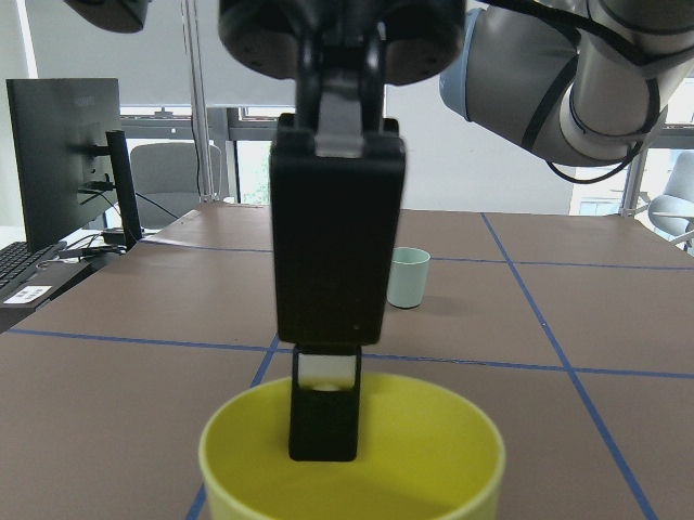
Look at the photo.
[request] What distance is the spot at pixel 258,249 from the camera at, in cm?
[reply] ~108.1 cm
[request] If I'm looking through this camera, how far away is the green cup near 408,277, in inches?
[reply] ~31.7 in
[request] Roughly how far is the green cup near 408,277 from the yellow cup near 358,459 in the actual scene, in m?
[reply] ~0.623 m
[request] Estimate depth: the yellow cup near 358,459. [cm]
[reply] ~19.2 cm
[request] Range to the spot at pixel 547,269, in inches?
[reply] ~39.5 in
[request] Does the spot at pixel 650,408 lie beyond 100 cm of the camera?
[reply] no
